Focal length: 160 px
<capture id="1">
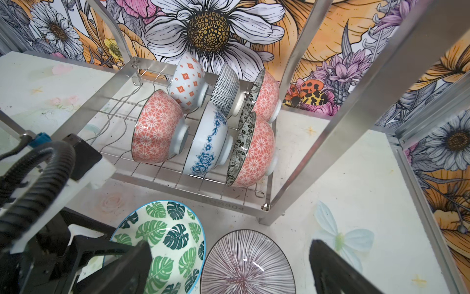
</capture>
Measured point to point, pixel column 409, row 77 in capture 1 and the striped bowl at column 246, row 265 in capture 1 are 249 mm apart.
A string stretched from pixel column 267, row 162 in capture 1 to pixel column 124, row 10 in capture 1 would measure 476 mm.
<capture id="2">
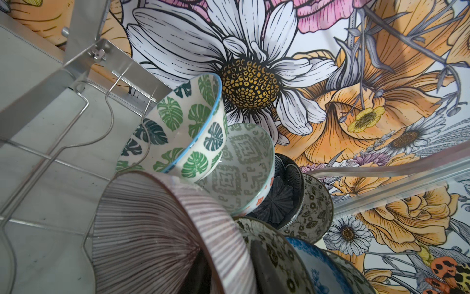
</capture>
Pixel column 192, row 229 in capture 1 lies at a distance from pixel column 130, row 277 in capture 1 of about 177 mm.
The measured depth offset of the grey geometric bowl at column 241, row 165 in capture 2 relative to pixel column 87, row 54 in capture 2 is 76 mm.
